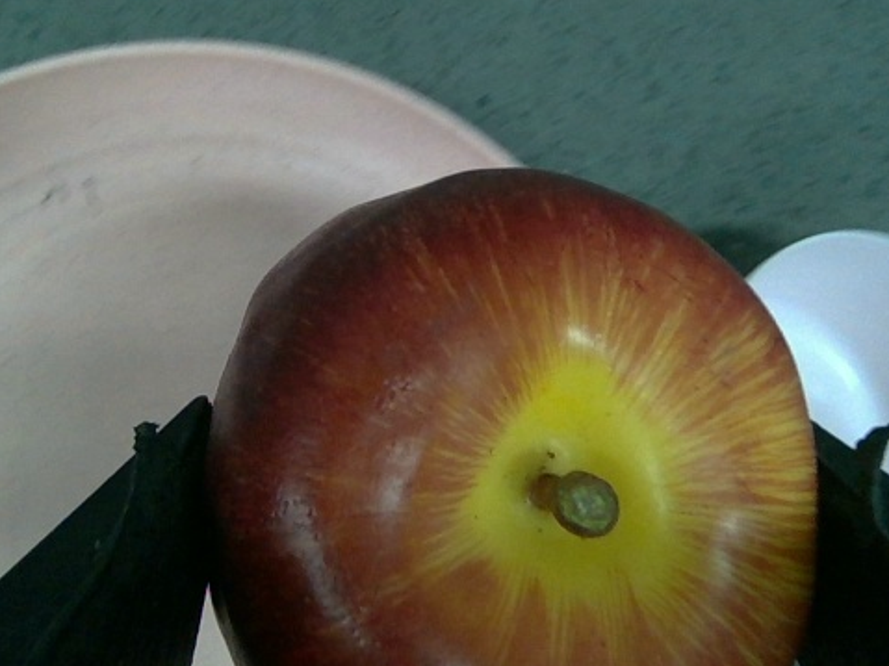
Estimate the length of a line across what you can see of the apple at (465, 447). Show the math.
Actual size: about 6.6 cm
Edges: (208, 447), (813, 447)
Size in the image = 813 - 208 = 605 px
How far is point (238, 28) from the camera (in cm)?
21.7
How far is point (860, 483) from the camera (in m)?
0.081
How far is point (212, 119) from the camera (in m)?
0.189
